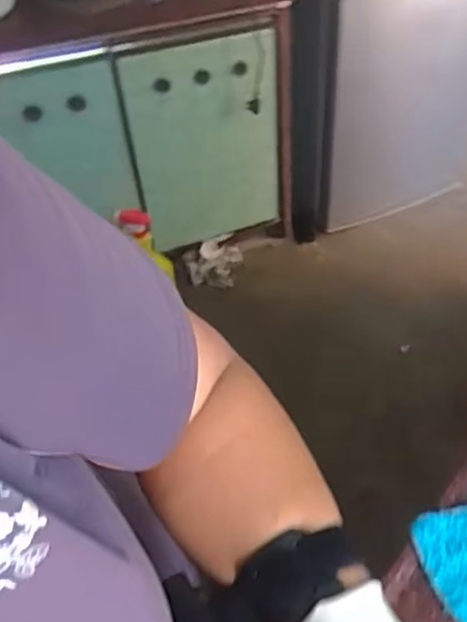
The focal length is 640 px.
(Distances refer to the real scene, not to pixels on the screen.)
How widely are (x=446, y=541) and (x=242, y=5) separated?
1282mm

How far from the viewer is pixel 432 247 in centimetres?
189.6

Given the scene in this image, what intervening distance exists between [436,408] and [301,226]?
679 millimetres

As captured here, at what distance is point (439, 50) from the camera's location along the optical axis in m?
1.758

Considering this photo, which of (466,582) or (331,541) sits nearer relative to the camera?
(331,541)

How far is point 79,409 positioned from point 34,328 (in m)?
0.041

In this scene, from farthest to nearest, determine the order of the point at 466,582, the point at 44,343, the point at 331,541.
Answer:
the point at 466,582 → the point at 331,541 → the point at 44,343

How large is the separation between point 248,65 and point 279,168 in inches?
11.58

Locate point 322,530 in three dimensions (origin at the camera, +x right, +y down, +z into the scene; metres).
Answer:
(0.042, 0.101, 0.283)

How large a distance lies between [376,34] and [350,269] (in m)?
0.600

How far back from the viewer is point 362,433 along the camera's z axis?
154.9 cm

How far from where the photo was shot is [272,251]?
73.10 inches

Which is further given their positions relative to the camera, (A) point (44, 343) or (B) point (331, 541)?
(B) point (331, 541)

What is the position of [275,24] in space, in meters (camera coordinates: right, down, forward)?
(0.107, -0.637, 1.522)

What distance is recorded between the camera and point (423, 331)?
160.4 cm

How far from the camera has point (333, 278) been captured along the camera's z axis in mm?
1810

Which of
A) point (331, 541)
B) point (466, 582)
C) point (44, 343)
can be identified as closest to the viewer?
point (44, 343)

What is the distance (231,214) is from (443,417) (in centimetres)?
78.8

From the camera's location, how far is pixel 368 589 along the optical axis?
10.41 inches

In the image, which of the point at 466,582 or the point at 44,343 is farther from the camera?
the point at 466,582

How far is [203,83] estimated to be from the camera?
1.567 m

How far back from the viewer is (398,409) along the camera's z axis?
5.157 feet

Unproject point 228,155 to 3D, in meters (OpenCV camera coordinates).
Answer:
(0.000, -0.388, 1.706)
